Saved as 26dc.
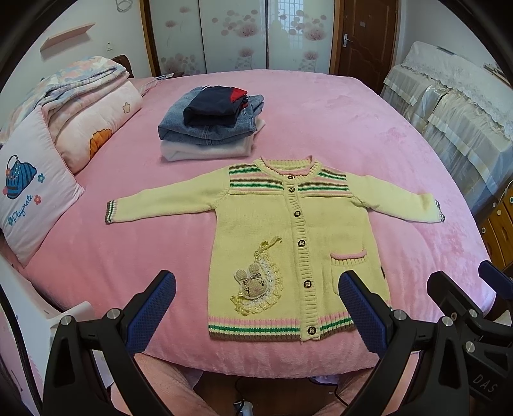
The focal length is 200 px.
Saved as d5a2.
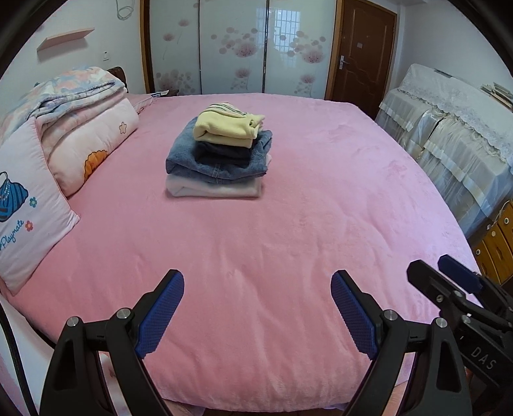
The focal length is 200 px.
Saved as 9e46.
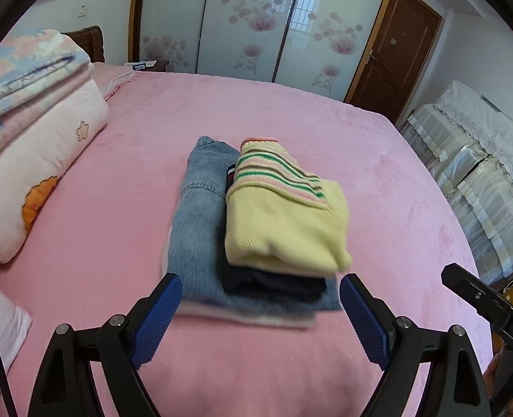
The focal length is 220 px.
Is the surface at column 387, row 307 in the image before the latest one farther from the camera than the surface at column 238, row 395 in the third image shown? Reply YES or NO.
YES
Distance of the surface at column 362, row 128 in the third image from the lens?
0.988 metres
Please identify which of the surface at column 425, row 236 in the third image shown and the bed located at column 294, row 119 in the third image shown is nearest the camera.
the surface at column 425, row 236 in the third image shown
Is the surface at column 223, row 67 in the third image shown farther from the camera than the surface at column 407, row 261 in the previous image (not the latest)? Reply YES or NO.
YES
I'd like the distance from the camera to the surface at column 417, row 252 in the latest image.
0.497 metres
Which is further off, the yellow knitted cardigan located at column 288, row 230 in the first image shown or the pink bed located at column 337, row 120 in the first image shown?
the pink bed
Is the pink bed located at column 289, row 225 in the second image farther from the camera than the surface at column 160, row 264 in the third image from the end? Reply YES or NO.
YES
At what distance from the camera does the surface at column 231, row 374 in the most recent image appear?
0.269 metres
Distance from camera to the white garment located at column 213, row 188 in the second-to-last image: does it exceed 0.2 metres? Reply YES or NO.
YES
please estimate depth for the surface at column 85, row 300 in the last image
0.280 metres
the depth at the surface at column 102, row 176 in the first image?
0.505 metres
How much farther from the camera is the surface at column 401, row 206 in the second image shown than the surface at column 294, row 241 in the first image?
0.187 metres
